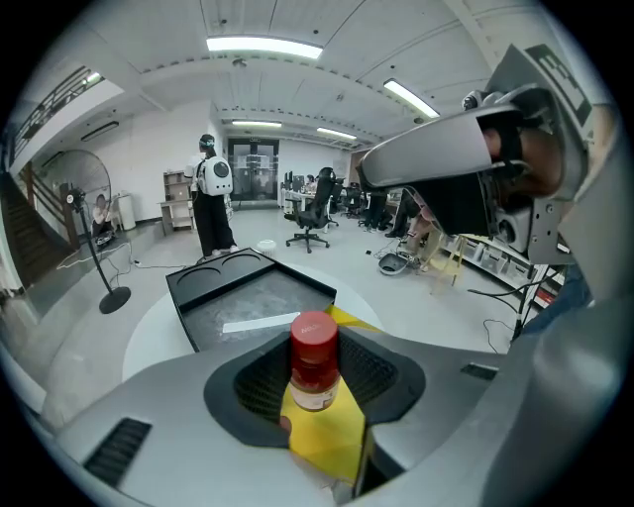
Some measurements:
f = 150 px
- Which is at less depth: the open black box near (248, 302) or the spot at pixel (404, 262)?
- the open black box near (248, 302)
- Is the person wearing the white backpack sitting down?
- No.
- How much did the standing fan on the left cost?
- Can't tell from the photo.
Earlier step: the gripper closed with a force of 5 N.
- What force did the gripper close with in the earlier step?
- The gripper closed with a force of 5 N.
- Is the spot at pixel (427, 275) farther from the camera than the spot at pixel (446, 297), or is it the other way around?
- the spot at pixel (427, 275)
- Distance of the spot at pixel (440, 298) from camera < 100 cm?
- nope
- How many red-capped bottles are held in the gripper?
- One.
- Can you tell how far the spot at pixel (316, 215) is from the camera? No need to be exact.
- 205 cm
